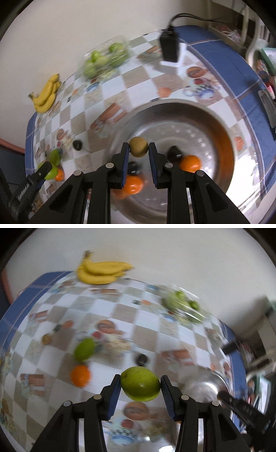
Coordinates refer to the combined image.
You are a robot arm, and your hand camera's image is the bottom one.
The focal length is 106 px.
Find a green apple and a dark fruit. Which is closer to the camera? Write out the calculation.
Green apple: pixel (140, 384), depth ≈ 10.0 cm
Dark fruit: pixel (141, 359), depth ≈ 21.6 cm
Compare the depths: 10.0 < 21.6
Answer: green apple
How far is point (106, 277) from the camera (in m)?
0.306
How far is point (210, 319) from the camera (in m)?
0.418
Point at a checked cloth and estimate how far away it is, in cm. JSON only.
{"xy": [146, 334], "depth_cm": 26.9}
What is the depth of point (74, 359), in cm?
19.5
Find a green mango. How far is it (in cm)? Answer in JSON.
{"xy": [84, 349], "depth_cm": 18.0}
